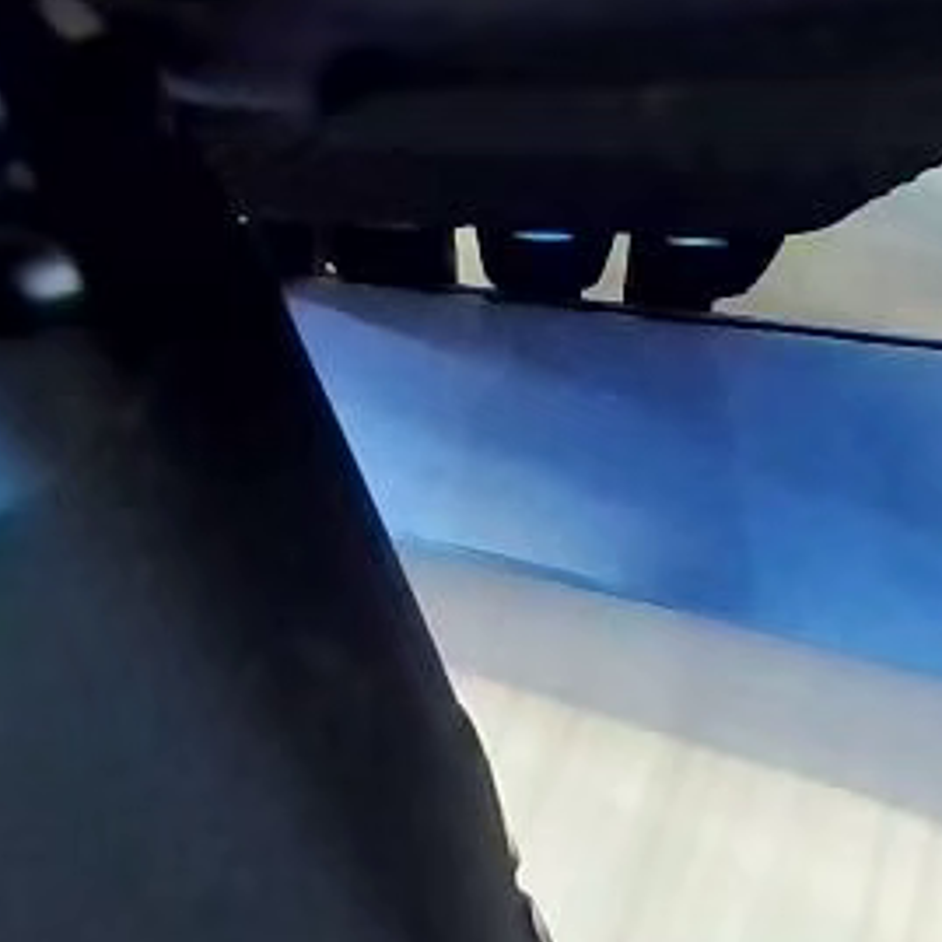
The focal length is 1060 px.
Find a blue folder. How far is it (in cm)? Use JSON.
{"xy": [786, 488], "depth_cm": 10.9}
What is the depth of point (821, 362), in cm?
11.0
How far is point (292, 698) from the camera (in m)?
0.062
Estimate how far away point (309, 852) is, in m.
0.065
